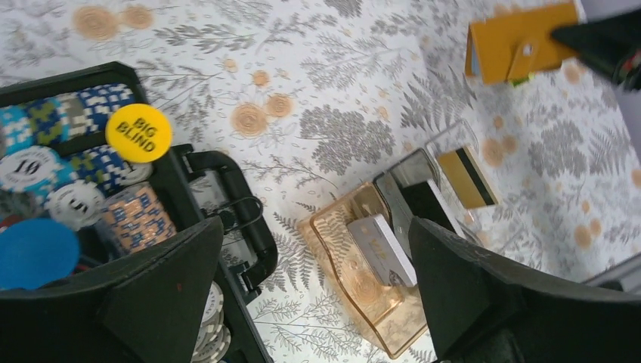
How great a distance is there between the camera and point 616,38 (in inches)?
12.97

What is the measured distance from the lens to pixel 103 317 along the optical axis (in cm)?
6.7

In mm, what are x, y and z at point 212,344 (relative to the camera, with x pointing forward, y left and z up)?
(267, 90, -132)

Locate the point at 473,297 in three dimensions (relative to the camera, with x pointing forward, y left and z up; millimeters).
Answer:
(88, -41, -31)

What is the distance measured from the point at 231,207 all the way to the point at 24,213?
0.159 meters

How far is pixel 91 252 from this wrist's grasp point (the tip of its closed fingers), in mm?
201

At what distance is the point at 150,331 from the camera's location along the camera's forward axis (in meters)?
0.086

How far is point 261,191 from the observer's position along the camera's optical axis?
14.28 inches

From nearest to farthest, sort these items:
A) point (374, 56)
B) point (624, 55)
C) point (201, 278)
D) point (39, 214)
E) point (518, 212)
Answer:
point (201, 278) → point (39, 214) → point (624, 55) → point (374, 56) → point (518, 212)

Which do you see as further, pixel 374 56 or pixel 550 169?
pixel 550 169

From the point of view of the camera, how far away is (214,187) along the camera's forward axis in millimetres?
345

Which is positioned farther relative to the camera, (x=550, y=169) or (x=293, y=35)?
(x=550, y=169)

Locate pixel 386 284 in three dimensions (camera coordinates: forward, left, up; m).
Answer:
(0.382, -0.076, -0.117)

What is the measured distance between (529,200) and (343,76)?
0.351m

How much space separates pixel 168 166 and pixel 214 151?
54 millimetres

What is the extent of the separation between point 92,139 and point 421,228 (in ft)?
0.893

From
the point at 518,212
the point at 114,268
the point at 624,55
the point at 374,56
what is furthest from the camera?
the point at 518,212

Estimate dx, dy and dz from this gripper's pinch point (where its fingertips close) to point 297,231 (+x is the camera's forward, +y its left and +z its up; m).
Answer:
(0.220, 0.026, -0.033)

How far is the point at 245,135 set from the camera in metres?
0.367

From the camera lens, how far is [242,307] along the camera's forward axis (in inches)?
11.17

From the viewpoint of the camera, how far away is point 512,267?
0.289ft

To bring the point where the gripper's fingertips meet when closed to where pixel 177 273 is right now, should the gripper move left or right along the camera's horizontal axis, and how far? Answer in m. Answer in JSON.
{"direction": "left", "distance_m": 0.043}

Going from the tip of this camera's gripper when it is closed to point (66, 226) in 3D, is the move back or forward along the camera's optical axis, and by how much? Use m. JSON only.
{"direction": "forward", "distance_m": 0.082}

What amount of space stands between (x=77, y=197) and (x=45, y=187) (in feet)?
0.070

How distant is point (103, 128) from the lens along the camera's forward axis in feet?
0.893

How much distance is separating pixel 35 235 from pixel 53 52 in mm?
200
